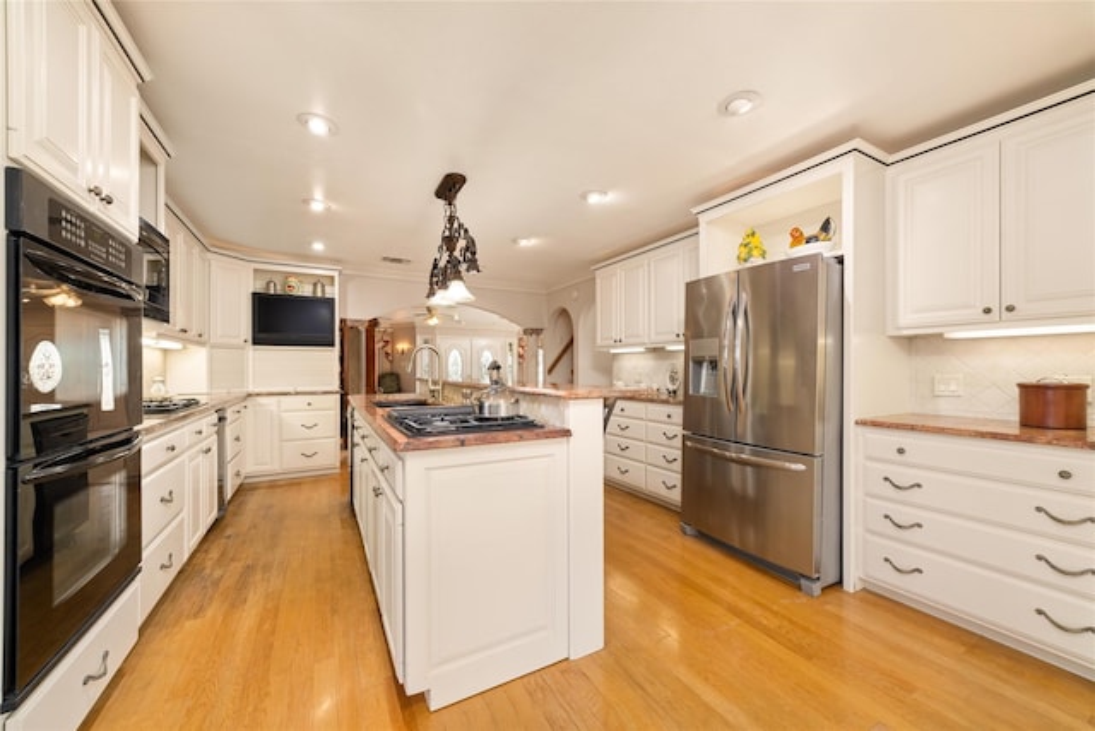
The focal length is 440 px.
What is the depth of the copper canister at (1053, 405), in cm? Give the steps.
Edges: (1018, 404), (1087, 404)
True size ≈ 30.6 cm
Size in the image = 1087 − 1018 = 69 px
Distance from the camera = focal length × true size ÷ size in the image = 440 × 30.6 ÷ 69 = 195.1 cm
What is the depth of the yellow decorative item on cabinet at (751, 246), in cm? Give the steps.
Edges: (750, 228), (750, 262)
True size ≈ 23.2 cm
Size in the image = 262 − 228 = 34 px
Distance from the camera = focal length × true size ÷ size in the image = 440 × 23.2 ÷ 34 = 300.2 cm
